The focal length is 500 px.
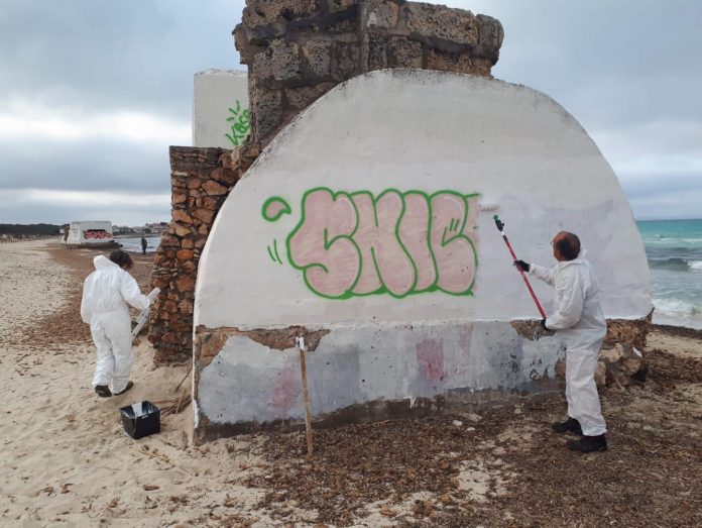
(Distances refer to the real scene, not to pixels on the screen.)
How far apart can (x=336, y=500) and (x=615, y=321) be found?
3.70 m

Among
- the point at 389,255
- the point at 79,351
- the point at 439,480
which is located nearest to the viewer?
the point at 439,480

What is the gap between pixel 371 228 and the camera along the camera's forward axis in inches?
181

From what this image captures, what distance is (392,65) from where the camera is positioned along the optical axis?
16.7 ft

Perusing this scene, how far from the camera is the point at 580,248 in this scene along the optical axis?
13.6 ft

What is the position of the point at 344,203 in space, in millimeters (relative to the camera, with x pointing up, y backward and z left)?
(544, -4500, 59)

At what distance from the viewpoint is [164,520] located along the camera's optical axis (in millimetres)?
3338

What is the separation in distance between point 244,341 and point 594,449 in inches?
119

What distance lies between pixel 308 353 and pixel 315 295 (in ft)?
1.73

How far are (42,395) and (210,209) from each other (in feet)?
10.1

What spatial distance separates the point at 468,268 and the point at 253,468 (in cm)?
263

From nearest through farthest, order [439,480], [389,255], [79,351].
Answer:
[439,480]
[389,255]
[79,351]

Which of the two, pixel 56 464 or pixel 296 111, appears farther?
pixel 296 111

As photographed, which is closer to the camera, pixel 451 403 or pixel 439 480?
pixel 439 480

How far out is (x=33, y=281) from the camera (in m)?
20.2

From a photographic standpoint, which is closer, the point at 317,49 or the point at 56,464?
the point at 56,464

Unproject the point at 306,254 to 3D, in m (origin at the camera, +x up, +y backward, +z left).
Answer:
(0.08, -4.45, 0.40)

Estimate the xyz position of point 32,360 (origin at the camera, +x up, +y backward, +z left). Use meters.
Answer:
(-1.52, -7.88, 5.01)

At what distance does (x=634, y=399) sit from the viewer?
5.29 metres

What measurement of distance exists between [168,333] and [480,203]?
14.0ft

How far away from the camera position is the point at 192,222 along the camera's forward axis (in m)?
6.26

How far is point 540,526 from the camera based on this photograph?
3.15m

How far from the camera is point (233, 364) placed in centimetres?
436
